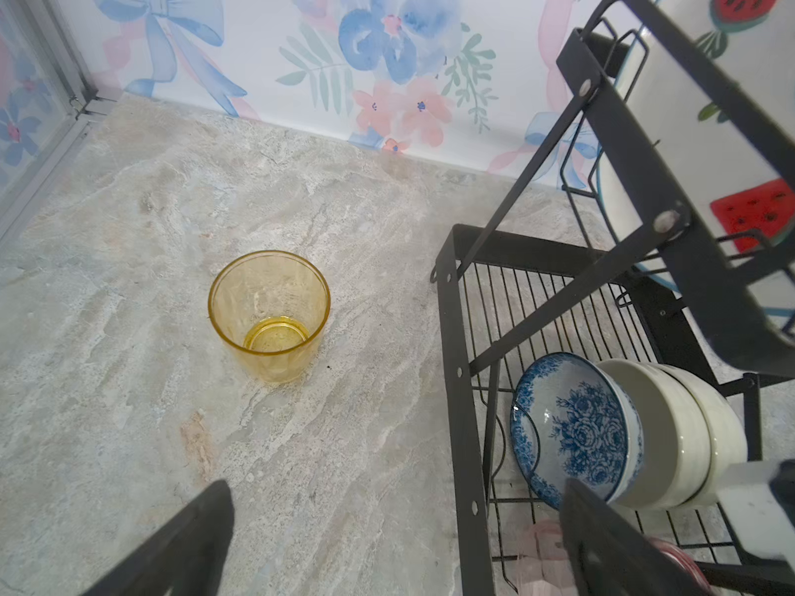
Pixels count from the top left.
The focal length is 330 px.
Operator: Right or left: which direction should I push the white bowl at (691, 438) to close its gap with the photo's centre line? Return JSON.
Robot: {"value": "left"}
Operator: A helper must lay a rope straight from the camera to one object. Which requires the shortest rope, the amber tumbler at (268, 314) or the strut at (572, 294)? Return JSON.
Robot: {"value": "the strut"}
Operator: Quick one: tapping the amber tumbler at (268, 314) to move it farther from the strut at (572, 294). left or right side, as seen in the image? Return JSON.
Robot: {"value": "right"}
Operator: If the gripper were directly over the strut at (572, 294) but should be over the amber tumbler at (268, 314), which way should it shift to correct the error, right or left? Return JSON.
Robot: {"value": "left"}
